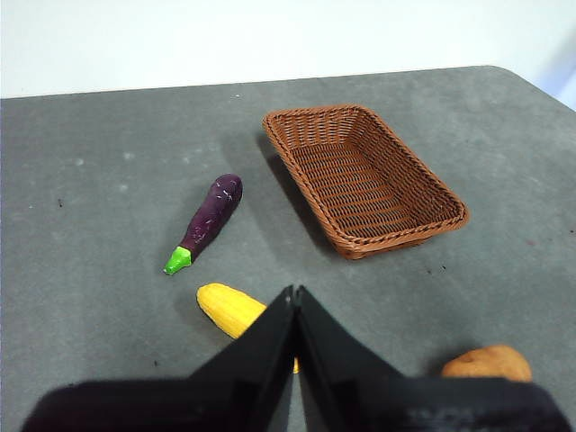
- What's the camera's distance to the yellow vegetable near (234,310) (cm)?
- 40.0 centimeters
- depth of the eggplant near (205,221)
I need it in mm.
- 485 millimeters
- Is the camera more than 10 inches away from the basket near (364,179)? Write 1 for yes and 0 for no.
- 1
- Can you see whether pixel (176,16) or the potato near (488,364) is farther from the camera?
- pixel (176,16)
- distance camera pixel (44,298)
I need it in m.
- 0.421 meters
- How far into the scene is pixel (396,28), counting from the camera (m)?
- 0.874 meters
